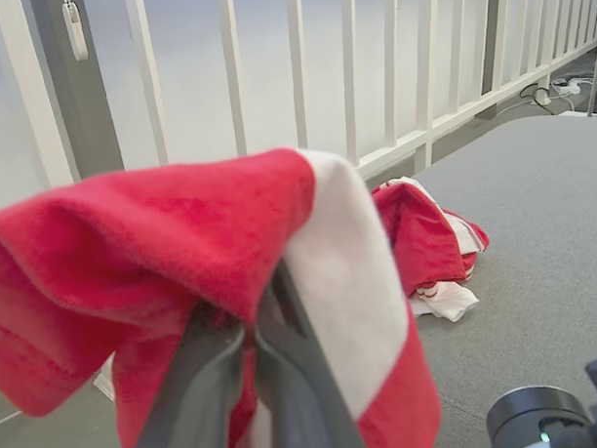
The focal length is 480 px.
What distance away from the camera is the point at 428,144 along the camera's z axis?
5.104 ft

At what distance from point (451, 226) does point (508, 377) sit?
159 millimetres

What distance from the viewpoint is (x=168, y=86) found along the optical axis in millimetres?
1058

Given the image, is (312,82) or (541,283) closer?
(541,283)

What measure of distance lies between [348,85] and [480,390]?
881 mm

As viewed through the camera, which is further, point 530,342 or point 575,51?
point 575,51

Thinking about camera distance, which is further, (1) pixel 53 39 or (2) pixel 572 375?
(1) pixel 53 39

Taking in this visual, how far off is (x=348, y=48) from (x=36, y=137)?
0.786 metres

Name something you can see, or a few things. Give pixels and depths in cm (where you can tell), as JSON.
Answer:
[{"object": "fabric", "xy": [134, 255]}, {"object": "seat", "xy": [582, 225], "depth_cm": 69.9}]

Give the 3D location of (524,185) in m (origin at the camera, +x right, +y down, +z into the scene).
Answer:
(0.365, -0.062, 0.833)

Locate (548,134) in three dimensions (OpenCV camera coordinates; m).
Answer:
(0.520, -0.189, 1.076)

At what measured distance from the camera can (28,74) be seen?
616 millimetres

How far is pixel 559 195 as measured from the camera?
0.788 metres

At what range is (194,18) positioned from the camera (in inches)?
42.42

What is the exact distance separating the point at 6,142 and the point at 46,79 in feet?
0.466

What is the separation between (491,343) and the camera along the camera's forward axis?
52.1 centimetres

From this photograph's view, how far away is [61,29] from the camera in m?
0.737

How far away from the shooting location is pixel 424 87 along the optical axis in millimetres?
1501
